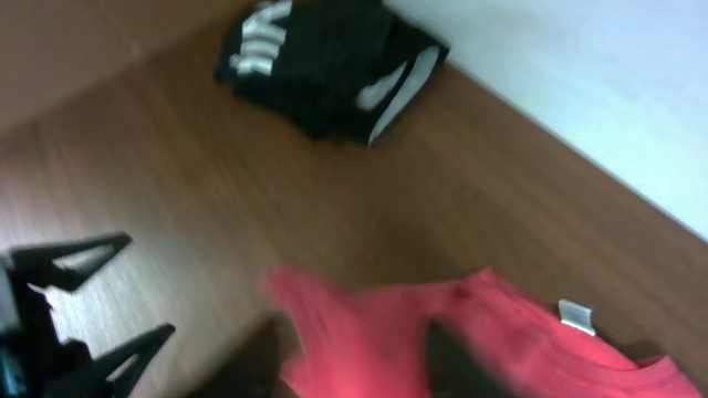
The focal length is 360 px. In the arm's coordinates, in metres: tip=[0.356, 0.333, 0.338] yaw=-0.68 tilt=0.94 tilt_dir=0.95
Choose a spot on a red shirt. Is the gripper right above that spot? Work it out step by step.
Red shirt: at (360, 360)
Spot straight below the gripper: (374, 381)
Offset right in the image ≈ -0.016 m
Offset up in the image ≈ 0.021 m
Image right, in the arm's axes = (cos(yaw), sin(yaw)) = (cos(-0.68), sin(-0.68)) = (0.778, -0.629)
Image up, in the arm's axes = (-sin(yaw), cos(yaw)) = (0.629, 0.778)
Move = offset right × image right + offset up × image up = -0.016 × (0.778, -0.629) + 0.021 × (0.629, 0.778) = (0.001, 0.026) m
Target = tip + move = (0.356, 0.333) + (0.001, 0.026) = (0.357, 0.359) m
Length of the move = √(0.001² + 0.026²) = 0.026 m
Lined up (within 0.02 m)? 0.026 ≥ 0.02, so no
